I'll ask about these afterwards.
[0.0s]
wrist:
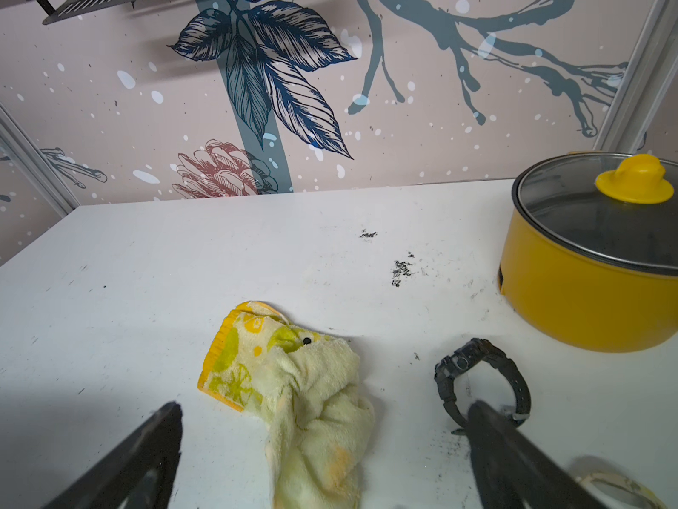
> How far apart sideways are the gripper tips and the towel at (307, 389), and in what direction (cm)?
1.7 cm to the left
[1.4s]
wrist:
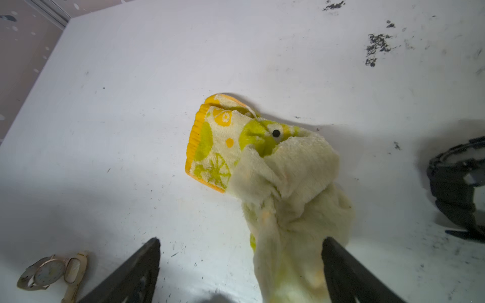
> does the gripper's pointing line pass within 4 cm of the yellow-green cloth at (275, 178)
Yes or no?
Yes
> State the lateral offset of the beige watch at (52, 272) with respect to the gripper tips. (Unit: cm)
28.2 cm to the left
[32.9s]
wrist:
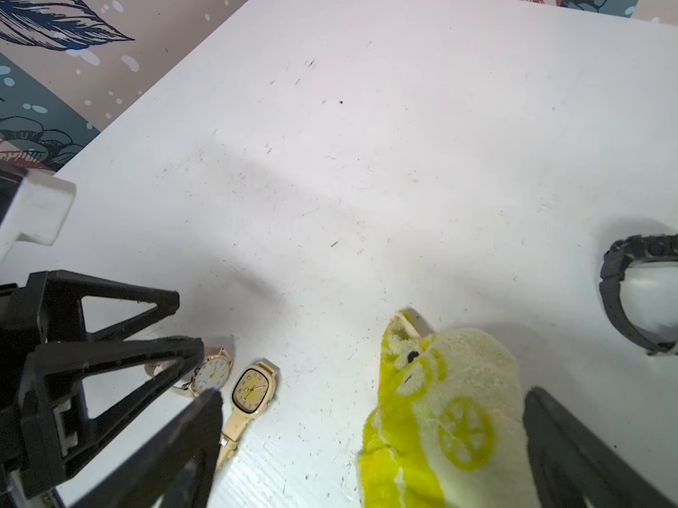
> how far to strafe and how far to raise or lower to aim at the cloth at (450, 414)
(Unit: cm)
4.2 cm to the right and 7.7 cm down
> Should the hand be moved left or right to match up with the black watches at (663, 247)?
Right
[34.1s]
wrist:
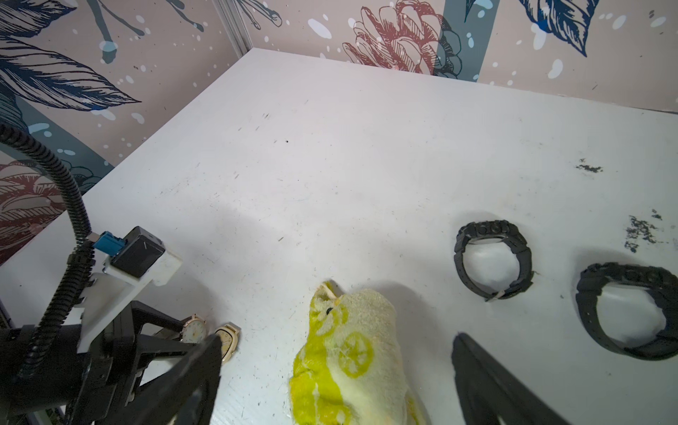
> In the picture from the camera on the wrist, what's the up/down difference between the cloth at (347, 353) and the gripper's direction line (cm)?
9.6 cm down
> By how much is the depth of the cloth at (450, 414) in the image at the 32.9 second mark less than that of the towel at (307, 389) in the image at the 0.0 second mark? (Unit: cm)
8.4 cm
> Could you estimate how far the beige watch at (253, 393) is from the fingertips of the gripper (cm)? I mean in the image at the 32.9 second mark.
20.4 cm
